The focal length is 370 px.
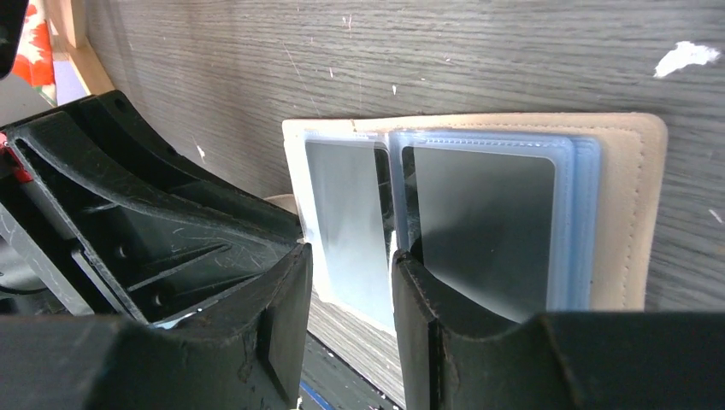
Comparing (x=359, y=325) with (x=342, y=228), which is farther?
(x=359, y=325)

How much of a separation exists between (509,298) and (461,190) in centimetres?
4.1

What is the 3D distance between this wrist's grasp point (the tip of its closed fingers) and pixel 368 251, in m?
0.024

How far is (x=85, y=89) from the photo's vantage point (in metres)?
0.370

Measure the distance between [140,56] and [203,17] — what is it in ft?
0.416

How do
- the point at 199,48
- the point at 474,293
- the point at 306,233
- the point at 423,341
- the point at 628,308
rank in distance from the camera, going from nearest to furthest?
the point at 423,341, the point at 628,308, the point at 474,293, the point at 306,233, the point at 199,48

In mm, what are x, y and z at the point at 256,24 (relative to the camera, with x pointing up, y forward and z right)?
(92, 182, -50)

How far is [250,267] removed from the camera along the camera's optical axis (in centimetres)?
17.8

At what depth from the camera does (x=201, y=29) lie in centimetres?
22.0

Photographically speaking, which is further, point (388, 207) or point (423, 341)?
point (388, 207)

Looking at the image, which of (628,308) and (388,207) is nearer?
(628,308)

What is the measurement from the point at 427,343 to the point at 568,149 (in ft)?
0.214

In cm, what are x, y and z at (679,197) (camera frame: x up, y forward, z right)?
(0.3, 9.0, 7.9)

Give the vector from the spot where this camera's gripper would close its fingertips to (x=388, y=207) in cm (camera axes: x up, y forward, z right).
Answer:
(1.9, 0.3, 1.6)

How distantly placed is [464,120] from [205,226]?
0.386ft

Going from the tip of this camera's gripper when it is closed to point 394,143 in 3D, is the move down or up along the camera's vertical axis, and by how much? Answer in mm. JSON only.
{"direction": "up", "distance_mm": 43}

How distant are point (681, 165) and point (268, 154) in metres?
0.183

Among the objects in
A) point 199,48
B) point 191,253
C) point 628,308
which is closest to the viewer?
point 628,308

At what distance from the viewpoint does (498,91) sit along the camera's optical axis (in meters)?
0.111

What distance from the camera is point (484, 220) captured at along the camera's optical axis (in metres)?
0.122

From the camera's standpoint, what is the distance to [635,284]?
100 mm

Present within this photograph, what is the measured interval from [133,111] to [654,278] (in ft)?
0.731

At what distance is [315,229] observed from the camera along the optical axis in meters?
0.195

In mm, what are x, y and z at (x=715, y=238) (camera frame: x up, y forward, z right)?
(-7, 87, 85)

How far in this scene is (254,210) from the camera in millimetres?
192

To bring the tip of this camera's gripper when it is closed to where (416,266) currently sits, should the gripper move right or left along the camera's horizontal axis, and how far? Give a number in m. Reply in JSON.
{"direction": "right", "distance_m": 0.021}

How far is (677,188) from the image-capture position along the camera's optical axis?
89 mm
